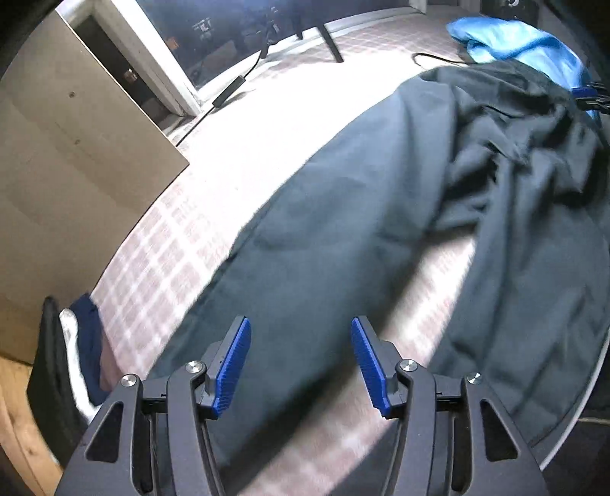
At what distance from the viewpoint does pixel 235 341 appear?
0.090 m

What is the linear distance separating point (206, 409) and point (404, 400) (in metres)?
0.060

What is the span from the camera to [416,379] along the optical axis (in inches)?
2.40

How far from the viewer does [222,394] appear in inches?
2.49

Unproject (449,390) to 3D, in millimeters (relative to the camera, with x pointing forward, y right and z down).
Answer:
(57, 48, 45)

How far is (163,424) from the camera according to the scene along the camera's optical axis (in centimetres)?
4.8

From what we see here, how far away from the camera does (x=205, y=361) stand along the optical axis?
0.074 meters

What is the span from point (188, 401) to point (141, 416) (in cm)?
1.8

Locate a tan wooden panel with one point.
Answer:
(69, 153)

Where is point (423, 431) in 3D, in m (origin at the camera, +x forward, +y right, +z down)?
(0.040, 0.030, 0.044)

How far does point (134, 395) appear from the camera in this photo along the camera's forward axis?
0.154 ft

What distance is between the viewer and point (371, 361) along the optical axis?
75 millimetres

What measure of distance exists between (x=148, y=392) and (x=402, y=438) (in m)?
0.077

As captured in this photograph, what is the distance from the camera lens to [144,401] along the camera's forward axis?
5.1 cm

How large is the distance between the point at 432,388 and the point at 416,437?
0.81 inches
